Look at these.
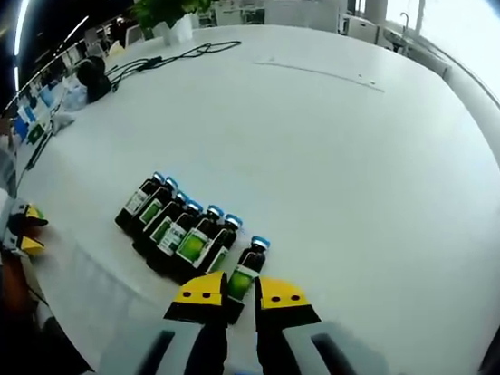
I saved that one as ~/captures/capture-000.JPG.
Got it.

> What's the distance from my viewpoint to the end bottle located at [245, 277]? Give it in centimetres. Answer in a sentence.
The camera is separated from the end bottle located at [245, 277] by 11.3 cm.
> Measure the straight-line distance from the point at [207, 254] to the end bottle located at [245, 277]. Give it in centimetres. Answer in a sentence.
distance from the point at [207, 254] to the end bottle located at [245, 277] is roughly 3.6 cm
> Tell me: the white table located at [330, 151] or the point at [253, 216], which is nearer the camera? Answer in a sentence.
Weighing the white table located at [330, 151] against the point at [253, 216] for camera distance, the nearer is the point at [253, 216].
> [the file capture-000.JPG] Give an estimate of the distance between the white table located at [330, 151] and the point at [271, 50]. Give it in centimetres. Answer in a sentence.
The straight-line distance between the white table located at [330, 151] and the point at [271, 50] is 38.7 cm.
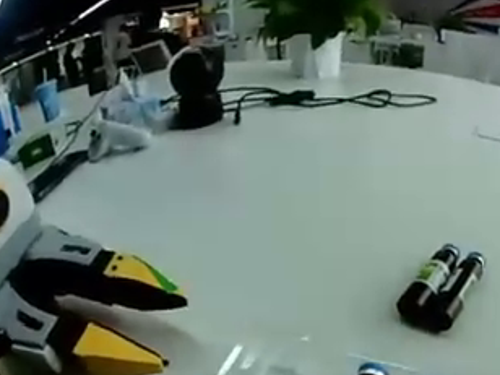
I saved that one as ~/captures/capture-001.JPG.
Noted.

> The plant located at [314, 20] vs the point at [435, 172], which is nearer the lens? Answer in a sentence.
Checking the plant located at [314, 20] against the point at [435, 172], the one with less depth is the point at [435, 172].
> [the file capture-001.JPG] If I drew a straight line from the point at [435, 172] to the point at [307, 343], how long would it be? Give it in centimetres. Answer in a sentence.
The distance of the point at [435, 172] from the point at [307, 343] is about 25.9 cm.
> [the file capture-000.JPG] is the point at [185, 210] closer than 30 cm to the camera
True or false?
True
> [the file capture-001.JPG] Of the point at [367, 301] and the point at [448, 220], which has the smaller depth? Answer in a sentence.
Of the point at [367, 301] and the point at [448, 220], nearest the camera position is the point at [367, 301].
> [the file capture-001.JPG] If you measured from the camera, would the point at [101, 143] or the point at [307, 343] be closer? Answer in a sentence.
In the comparison between the point at [101, 143] and the point at [307, 343], the closer to the camera is the point at [307, 343].
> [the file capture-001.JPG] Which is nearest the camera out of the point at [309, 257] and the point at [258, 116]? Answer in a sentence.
Measured from the camera, the closer of the point at [309, 257] and the point at [258, 116] is the point at [309, 257].
